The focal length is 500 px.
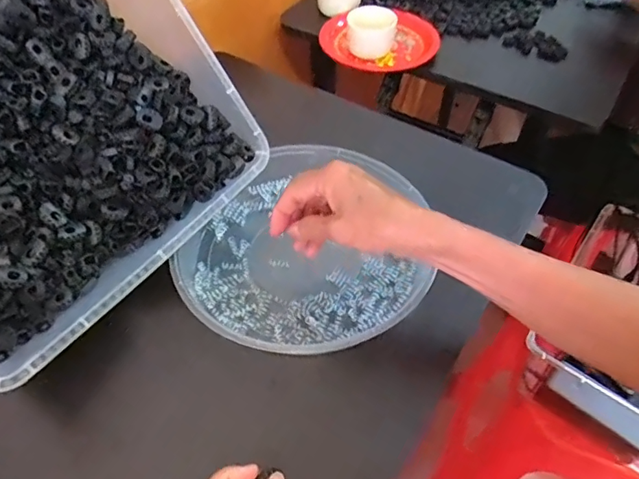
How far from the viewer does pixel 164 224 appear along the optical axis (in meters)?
0.435

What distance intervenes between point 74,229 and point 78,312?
74 mm

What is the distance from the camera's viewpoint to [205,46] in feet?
1.416

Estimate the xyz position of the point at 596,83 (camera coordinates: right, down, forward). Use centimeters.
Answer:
(40.6, -23.0, 73.4)

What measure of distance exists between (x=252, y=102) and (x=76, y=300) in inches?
15.25

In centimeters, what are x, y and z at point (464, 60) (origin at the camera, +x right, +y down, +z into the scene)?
(22.7, -28.0, 78.2)

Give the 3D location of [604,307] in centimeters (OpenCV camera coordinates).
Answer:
(19.7, 4.7, 34.6)

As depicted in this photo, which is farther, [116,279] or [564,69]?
[564,69]

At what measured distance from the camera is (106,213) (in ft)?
1.378

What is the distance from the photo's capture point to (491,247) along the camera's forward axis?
357 mm

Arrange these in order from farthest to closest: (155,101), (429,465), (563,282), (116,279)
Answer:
(429,465)
(155,101)
(116,279)
(563,282)

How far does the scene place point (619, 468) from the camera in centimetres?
63.3

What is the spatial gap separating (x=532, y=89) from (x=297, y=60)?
376 millimetres

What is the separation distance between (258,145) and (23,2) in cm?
22.7

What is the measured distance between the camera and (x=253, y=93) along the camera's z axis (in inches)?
26.48

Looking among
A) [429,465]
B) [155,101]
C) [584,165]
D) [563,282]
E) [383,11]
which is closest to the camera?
[563,282]

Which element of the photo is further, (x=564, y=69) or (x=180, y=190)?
(x=564, y=69)

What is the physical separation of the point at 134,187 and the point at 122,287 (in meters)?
0.093

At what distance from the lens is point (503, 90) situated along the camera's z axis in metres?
0.803

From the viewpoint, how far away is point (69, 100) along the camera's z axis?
1.371 feet

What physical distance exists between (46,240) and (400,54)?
54.7cm

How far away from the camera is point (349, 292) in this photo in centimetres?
44.9

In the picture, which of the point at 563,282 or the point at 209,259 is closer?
the point at 563,282
